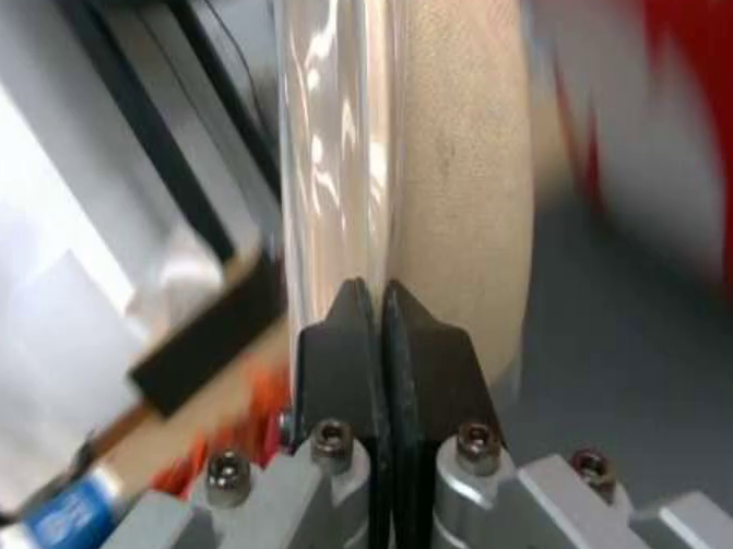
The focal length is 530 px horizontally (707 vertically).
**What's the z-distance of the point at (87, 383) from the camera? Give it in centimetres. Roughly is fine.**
The depth is 84 cm.

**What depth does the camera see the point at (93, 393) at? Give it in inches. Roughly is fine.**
Looks like 34 in.

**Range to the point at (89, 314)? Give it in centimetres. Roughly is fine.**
About 77 cm from the camera.

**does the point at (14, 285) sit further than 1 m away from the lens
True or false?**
False

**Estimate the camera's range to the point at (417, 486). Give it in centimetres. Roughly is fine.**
Approximately 10 cm.

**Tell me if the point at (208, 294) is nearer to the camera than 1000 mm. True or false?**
True

